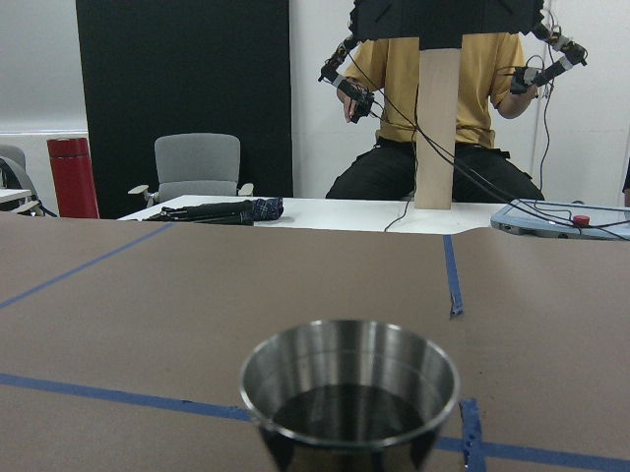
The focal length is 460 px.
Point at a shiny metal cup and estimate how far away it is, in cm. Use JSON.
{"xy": [348, 395], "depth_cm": 12.2}
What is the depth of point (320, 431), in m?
0.117
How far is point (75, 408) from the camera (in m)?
0.276
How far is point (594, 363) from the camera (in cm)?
30.9
